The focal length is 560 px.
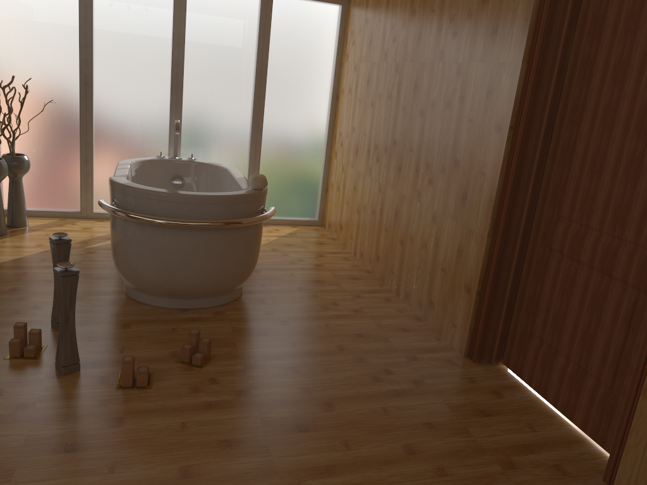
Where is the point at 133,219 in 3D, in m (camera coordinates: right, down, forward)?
(-0.95, -0.11, 2.79)

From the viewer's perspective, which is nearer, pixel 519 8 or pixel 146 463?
pixel 146 463

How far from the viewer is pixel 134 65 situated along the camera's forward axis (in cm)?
448

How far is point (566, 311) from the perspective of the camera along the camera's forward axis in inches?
97.2

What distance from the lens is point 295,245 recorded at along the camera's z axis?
15.0 feet

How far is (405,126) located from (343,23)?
5.36ft

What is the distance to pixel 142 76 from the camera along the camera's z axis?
14.8 ft

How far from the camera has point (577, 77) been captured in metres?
2.43

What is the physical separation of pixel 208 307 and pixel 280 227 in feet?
6.44

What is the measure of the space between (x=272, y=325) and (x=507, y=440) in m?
1.34

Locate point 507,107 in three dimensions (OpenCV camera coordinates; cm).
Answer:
(87, -64, 265)

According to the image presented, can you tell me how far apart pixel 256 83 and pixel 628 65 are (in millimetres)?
3181

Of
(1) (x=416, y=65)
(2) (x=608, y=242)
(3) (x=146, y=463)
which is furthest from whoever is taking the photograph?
(1) (x=416, y=65)

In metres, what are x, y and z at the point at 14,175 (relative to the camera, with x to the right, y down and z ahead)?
(-2.27, -0.49, 4.12)

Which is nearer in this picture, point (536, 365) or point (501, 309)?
point (536, 365)

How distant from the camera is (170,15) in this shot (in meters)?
4.45

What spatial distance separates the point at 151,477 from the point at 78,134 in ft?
11.3

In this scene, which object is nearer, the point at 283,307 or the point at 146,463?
the point at 146,463

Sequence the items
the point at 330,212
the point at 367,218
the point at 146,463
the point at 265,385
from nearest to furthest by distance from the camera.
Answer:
the point at 146,463 → the point at 265,385 → the point at 367,218 → the point at 330,212

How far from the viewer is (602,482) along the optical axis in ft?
6.82

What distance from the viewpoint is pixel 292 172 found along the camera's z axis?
16.8ft

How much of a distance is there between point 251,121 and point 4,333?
280cm

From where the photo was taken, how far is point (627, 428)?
1.99 m
